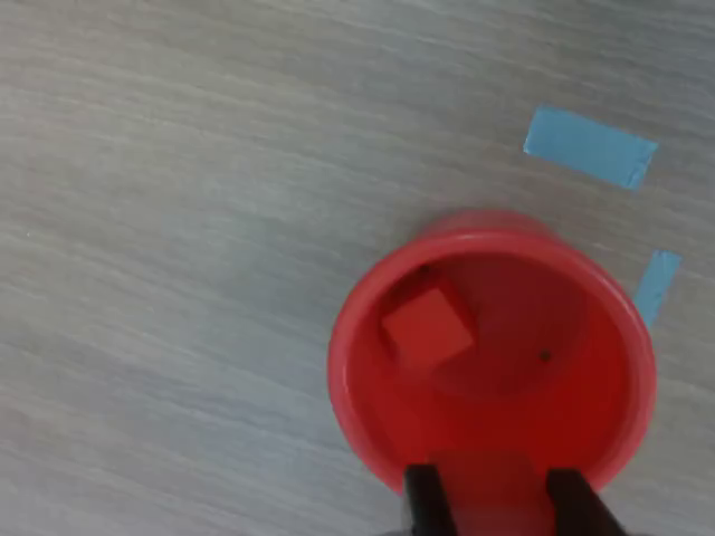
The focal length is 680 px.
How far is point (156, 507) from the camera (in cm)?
33.3
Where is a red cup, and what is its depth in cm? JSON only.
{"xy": [544, 379], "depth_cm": 26.7}
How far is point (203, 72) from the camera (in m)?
0.27
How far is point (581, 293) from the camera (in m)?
0.26
